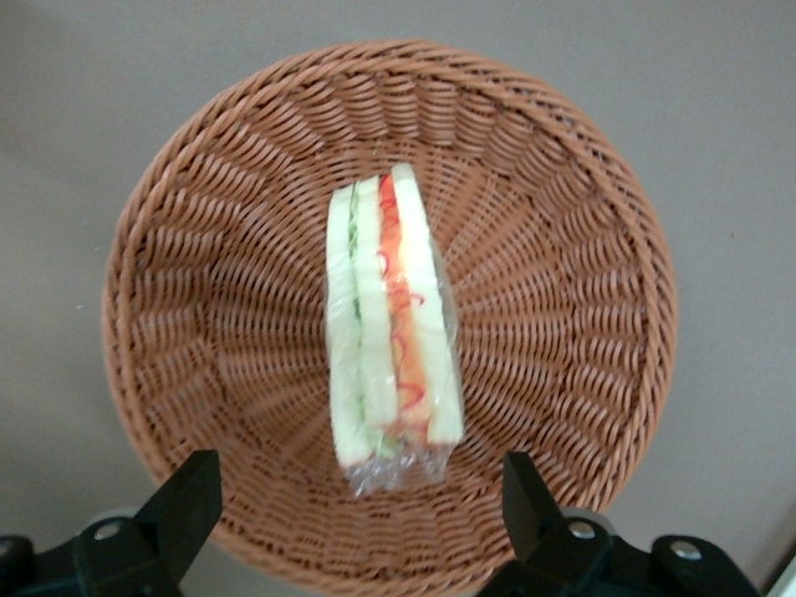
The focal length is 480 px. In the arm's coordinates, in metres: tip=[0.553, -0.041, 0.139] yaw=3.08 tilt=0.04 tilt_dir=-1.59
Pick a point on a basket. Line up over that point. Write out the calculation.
Basket: pixel (549, 235)
Spot straight below the gripper: (367, 446)
Gap right in the image: about 0.099 m
Gap up in the image: about 0.076 m
Image right, in the arm's axes = (cos(yaw), sin(yaw)) = (cos(3.08), sin(3.08)) = (-0.998, 0.062)
Image up, in the arm's axes = (-sin(yaw), cos(yaw)) = (-0.062, -0.998)
Move = gap right * image right + gap up * image up = 0.099 * (-0.998, 0.062) + 0.076 * (-0.062, -0.998) = (-0.104, -0.070) m
Target = tip + move = (0.553, -0.041) + (-0.104, -0.070) = (0.449, -0.111) m
Length of the move = sqrt((-0.104)^2 + (-0.070)^2) = 0.125 m
Lined up already (within 0.02 m)? 0.125 >= 0.02, so no
